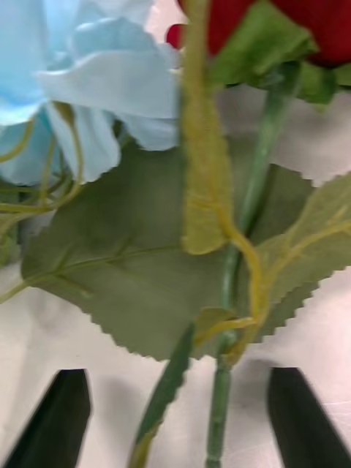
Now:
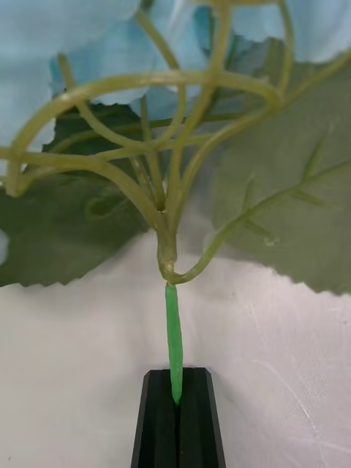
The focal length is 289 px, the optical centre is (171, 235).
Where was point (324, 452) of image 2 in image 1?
out of view
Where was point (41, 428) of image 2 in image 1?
out of view
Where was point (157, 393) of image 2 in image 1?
out of view
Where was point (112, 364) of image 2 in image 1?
out of view
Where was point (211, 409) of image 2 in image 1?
out of view
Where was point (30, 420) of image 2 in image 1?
out of view
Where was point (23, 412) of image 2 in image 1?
out of view
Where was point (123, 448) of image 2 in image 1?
out of view
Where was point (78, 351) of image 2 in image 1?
out of view
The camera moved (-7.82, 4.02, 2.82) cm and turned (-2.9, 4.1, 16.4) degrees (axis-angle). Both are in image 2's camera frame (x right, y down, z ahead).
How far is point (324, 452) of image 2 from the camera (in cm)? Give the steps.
Same point in image 1: out of view, so can't triangulate
Estimated depth ~ 9.6 cm
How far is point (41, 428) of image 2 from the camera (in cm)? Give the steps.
Same point in image 1: out of view, so can't triangulate
Estimated depth ~ 11.1 cm
